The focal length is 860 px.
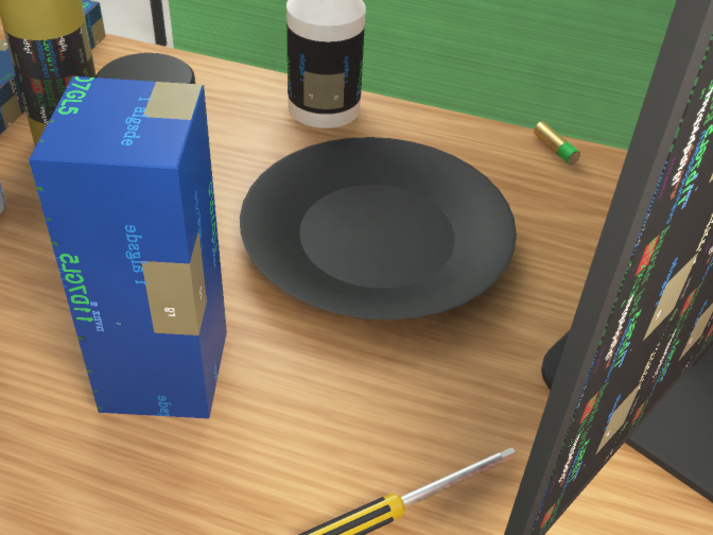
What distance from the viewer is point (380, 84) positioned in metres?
1.232

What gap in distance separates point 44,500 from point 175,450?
78 mm

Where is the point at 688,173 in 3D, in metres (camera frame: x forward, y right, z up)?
(0.258, 0.101, 0.029)

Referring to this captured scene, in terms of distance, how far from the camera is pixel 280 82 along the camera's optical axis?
2.705 feet

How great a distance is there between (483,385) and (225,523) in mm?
190

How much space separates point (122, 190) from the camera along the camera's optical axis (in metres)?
0.414

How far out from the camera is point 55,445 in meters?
0.522

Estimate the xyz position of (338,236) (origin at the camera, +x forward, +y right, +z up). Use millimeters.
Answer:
(663, -14, 24)

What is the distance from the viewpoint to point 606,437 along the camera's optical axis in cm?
39.5

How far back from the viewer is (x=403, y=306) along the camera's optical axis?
0.597 metres

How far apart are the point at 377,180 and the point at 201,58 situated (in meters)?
0.256

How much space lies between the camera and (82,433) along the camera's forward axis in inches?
20.82

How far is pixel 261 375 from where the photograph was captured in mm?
567

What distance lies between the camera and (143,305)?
46.9cm

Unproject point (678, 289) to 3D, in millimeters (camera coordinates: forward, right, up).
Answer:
(341, 129, -9)

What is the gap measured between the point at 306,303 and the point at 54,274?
184 millimetres
